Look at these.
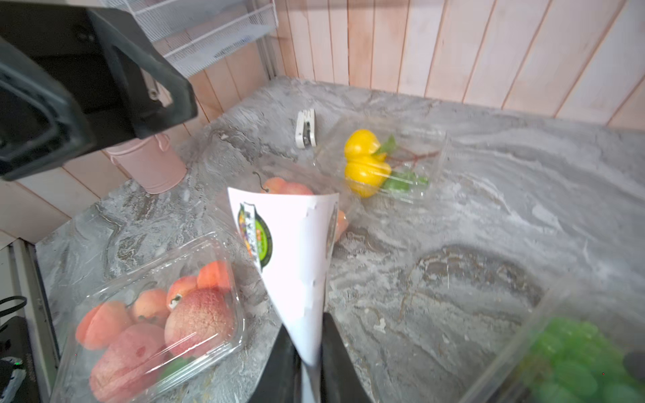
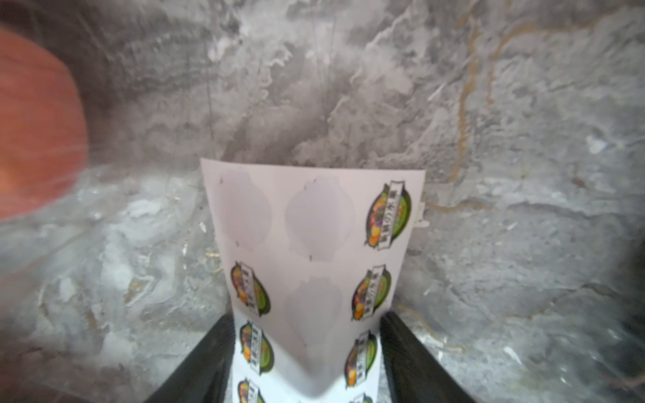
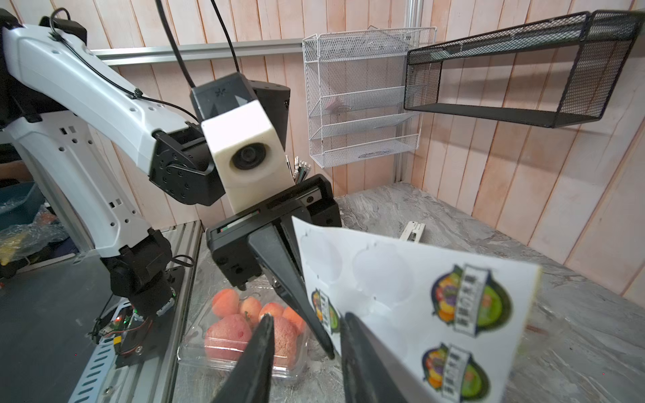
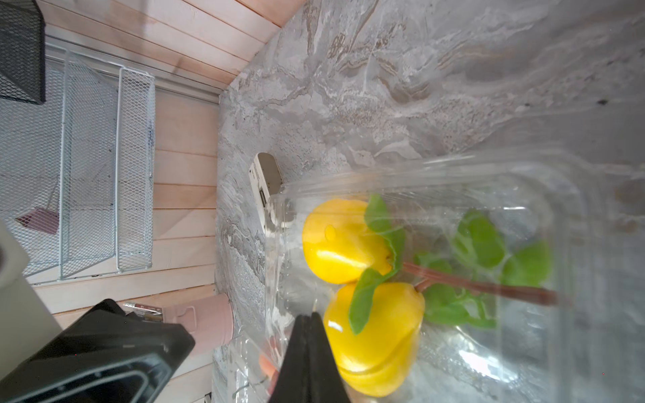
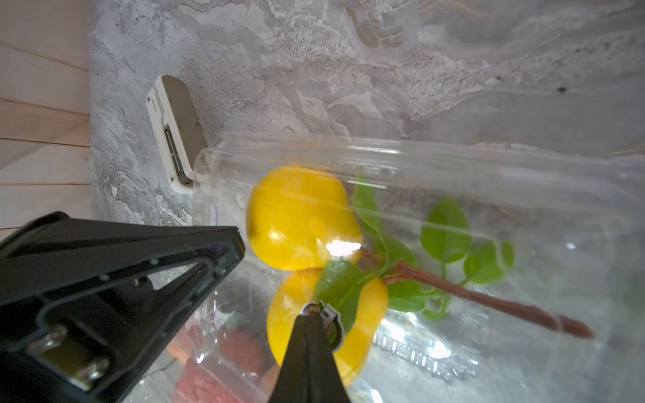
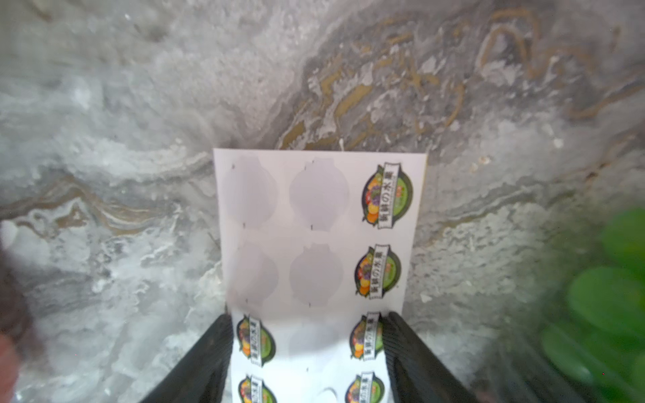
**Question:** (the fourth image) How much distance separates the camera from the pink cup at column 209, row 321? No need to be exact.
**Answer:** The pink cup at column 209, row 321 lies at roughly 0.42 m from the camera.

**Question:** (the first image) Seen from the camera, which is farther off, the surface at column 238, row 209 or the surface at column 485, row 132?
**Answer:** Between the surface at column 485, row 132 and the surface at column 238, row 209, the one that lies farther from the camera is the surface at column 485, row 132.

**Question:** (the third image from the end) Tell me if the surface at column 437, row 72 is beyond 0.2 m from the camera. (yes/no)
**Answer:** No.

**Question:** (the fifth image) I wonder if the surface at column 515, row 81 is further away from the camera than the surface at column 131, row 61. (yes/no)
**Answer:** No.

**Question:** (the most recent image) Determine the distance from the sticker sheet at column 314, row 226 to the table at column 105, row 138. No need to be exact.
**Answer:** As the crow flies, the sticker sheet at column 314, row 226 to the table at column 105, row 138 is 0.08 m.

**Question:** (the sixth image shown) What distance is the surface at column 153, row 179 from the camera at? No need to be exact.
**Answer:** The surface at column 153, row 179 appears at a camera distance of 0.08 m.

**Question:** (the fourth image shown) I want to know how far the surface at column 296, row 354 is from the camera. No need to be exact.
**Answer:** From where the picture was taken, the surface at column 296, row 354 is about 0.07 m away.

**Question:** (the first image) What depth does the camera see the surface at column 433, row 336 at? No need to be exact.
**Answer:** The surface at column 433, row 336 appears at a camera distance of 0.22 m.

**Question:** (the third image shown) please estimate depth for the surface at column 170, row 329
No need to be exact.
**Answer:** The surface at column 170, row 329 is at a depth of 0.39 m.

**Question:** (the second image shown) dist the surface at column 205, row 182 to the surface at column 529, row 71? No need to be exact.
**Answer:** Going straight from the surface at column 205, row 182 to the surface at column 529, row 71 covers 0.11 m.

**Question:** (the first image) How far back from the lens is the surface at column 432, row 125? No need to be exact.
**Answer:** The image puts the surface at column 432, row 125 at a depth of 0.43 m.

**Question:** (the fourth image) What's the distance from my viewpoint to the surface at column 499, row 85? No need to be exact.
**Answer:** The range from the camera to the surface at column 499, row 85 is 0.12 m.

